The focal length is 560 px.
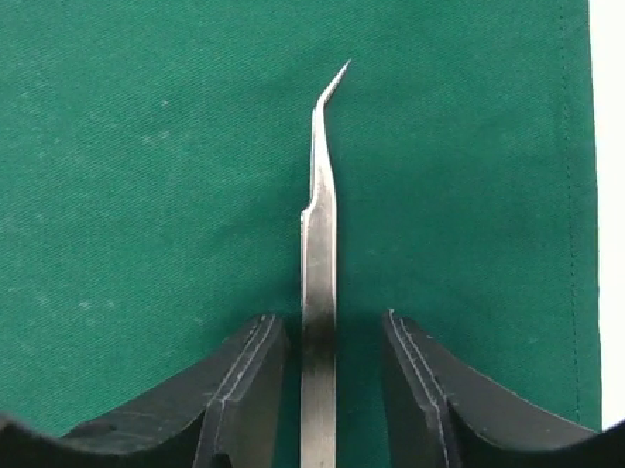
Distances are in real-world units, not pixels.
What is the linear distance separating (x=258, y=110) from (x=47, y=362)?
87 millimetres

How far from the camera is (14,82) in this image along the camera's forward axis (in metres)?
0.147

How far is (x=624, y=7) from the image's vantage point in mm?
154

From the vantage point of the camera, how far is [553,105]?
153 mm

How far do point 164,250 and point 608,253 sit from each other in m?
0.123

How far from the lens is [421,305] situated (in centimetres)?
15.1

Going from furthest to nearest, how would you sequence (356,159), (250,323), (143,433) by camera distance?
(356,159), (250,323), (143,433)

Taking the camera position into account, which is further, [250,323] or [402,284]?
[402,284]

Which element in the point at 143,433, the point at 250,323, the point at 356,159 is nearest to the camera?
the point at 143,433

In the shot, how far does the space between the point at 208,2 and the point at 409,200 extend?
7.5cm

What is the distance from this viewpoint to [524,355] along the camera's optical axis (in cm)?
15.2

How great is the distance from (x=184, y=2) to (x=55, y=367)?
0.102 meters

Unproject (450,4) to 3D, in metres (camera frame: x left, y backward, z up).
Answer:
(-0.038, -0.152, 0.063)

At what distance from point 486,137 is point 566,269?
0.044 meters

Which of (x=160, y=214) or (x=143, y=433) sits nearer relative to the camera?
(x=143, y=433)

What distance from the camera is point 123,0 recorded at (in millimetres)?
148

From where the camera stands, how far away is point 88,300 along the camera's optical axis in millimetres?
147

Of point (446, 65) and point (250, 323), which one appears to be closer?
point (250, 323)

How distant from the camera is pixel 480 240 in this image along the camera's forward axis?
0.152 m

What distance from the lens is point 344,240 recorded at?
0.150 metres

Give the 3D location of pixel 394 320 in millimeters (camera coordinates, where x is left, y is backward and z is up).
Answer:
(-20, -133, -21)

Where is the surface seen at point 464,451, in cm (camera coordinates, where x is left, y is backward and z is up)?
(-1.9, -6.6, -2.7)
